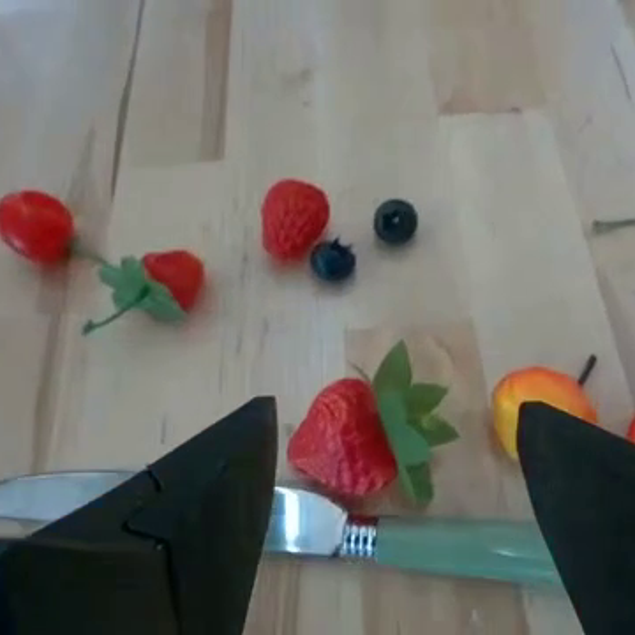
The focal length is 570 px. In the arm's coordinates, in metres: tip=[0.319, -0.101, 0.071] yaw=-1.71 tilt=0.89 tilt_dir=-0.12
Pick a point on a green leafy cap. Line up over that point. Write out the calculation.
Green leafy cap: pixel (399, 420)
Where the gripper would land: (390, 496)
Offset right in the picture ≈ 0.002 m
Offset up in the picture ≈ 0.014 m
Picture right, in the arm's axes = (cos(yaw), sin(yaw)) = (cos(-1.71), sin(-1.71)) = (-0.139, -0.990)
Picture up, in the arm's axes = (-sin(yaw), cos(yaw)) = (0.990, -0.139)
Move = offset right × picture right + offset up × picture up = 0.002 × (-0.139, -0.990) + 0.014 × (0.990, -0.139) = (0.014, -0.004) m
New position = tip + move = (0.319, -0.101) + (0.014, -0.004) = (0.333, -0.105) m
Distance to move = √(0.014² + (-0.004)²) = 0.015 m
Lined up to begin with (within 0.02 m)? 0.015 < 0.02, so yes
